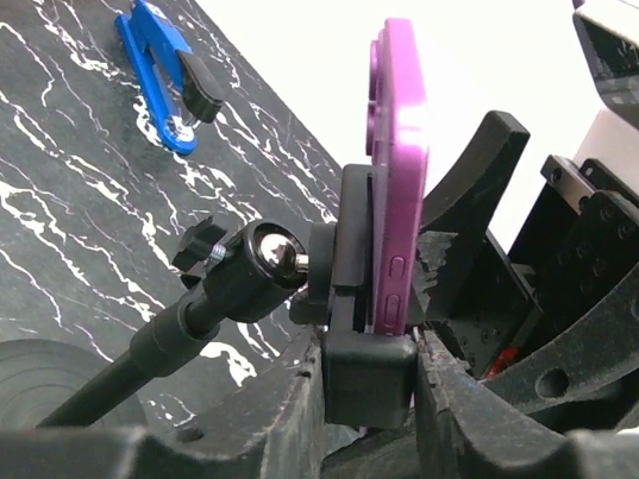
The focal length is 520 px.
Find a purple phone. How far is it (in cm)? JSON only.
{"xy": [396, 106], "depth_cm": 10.4}
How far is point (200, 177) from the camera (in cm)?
46.4
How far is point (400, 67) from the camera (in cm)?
11.2
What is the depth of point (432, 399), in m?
0.092
